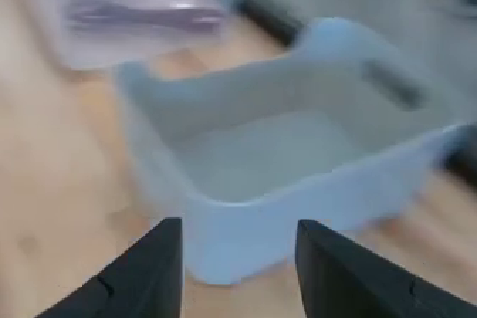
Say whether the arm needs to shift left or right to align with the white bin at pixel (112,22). Easy: left.
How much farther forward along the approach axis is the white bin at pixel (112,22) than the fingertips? 32.8 centimetres along the approach axis.
